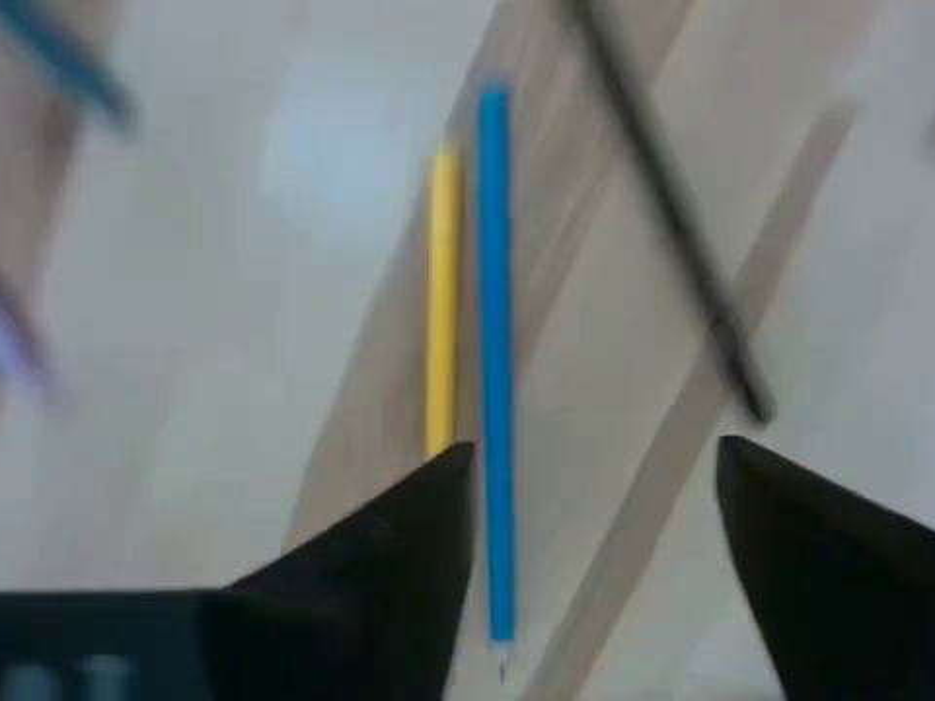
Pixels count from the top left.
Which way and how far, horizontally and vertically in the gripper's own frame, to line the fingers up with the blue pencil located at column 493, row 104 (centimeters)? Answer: The gripper should go 2.1 centimeters left and 6.1 centimeters up.
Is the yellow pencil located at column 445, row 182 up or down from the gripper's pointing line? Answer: Move the gripper up.
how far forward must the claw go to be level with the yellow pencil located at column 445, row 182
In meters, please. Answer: 0.075 meters along the approach axis.
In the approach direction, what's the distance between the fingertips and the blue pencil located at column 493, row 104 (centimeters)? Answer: Roughly 7.7 centimeters ahead of the tips.
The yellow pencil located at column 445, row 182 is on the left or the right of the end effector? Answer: The yellow pencil located at column 445, row 182? left.
